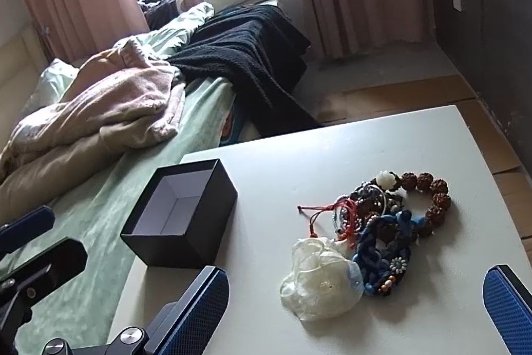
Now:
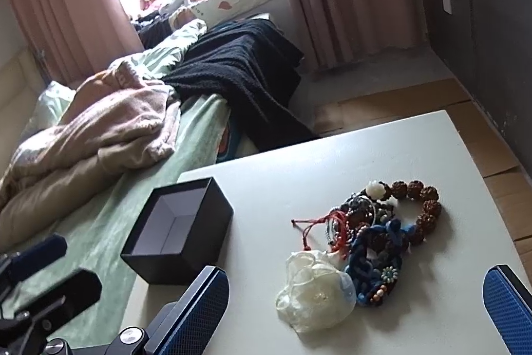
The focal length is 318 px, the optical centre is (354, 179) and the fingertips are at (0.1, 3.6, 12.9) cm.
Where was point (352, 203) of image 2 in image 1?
[362, 192]
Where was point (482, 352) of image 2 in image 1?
[487, 348]
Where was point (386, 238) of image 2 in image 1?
[396, 228]
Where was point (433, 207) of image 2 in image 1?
[443, 200]
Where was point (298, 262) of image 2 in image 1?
[305, 249]
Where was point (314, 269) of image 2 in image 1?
[322, 257]
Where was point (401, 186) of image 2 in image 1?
[411, 177]
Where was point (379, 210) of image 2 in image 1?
[389, 200]
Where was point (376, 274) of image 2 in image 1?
[384, 265]
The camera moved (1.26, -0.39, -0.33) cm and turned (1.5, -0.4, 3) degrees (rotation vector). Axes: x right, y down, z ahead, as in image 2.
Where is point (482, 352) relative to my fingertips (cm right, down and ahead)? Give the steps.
Same point in image 1: (487, 348)
Lens distortion: too large to triangulate
Estimated depth ≈ 19.5 cm
Right of the camera ≈ 9.5 cm
Down from the camera ≈ 12.8 cm
From the fingertips = (right, down, depth) - fingertips = (9.5, 12.8, 19.5) - (0.1, 3.6, 12.9) = (9.4, 9.2, 6.6) cm
Is that point where the fingertips would close? no
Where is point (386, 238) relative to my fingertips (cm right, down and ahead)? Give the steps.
Same point in image 1: (396, 228)
Lens distortion: small
With the camera's turn undone = (396, 228) rotated by (-1.5, 0.4, -3) degrees = (401, 234)
Disparity in x = 401 - 386 = 15 px
Pixels from centre = 401 - 354 = 47 px
Depth = (focal length × move right - pixels from centre × move ahead) / disparity = (318 × 1.26 - 47 × (-0.33)) / 15 = (400.68 - (-15.51)) / 15 = 416.19 / 15 = 27.7 cm
Right of the camera = (x - centre x) × depth / focal length = (386 - 354) × 27.7 / 318 = 2.8 cm
Down from the camera = (y - centre y) × depth / focal length = (238 - 179) × 27.7 / 318 = 5.1 cm
From the fingertips = (right, down, depth) - fingertips = (2.8, 5.1, 27.7) - (0.1, 3.6, 12.9) = (2.7, 1.5, 14.8) cm
Is that point where the fingertips would close? no
